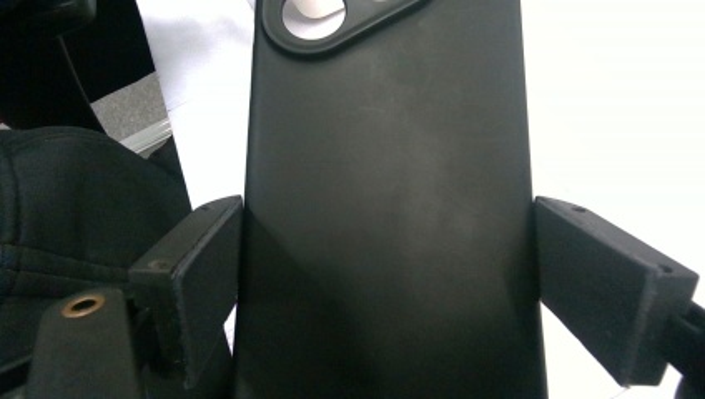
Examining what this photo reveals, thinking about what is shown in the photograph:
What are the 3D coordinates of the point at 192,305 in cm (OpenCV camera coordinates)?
(-2.7, 1.8, 6.0)

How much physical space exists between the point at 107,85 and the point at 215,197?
127.3 cm

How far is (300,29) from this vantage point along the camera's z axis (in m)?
0.088

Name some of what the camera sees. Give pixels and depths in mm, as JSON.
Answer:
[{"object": "phone case", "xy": [386, 167], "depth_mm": 82}]

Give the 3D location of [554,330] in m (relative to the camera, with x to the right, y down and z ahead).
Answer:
(0.094, 0.061, 0.166)

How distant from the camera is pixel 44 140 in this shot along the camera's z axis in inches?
10.00

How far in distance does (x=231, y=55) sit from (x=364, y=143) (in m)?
0.285

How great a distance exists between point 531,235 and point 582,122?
180mm

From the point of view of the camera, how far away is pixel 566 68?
9.61 inches

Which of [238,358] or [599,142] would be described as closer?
[238,358]

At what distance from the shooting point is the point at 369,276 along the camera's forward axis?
79mm

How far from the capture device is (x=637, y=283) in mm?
61

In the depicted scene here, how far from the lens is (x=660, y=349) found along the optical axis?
0.063m

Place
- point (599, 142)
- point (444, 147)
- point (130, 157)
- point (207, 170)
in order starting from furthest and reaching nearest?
1. point (130, 157)
2. point (207, 170)
3. point (599, 142)
4. point (444, 147)

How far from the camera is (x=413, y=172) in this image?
8.1 cm

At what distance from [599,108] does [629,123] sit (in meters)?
0.019

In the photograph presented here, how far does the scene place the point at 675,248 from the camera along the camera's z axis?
174mm

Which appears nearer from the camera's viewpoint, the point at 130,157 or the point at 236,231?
the point at 236,231
